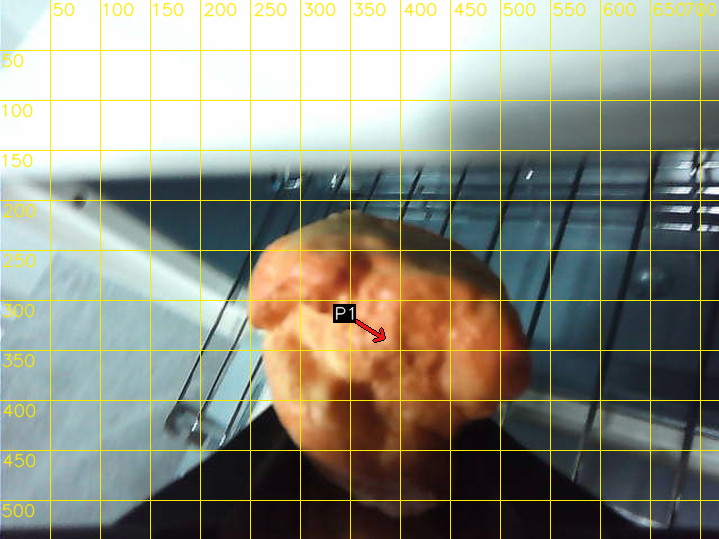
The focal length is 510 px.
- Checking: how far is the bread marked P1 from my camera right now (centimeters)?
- about 7.8cm
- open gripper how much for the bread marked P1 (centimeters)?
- about 4.5cm
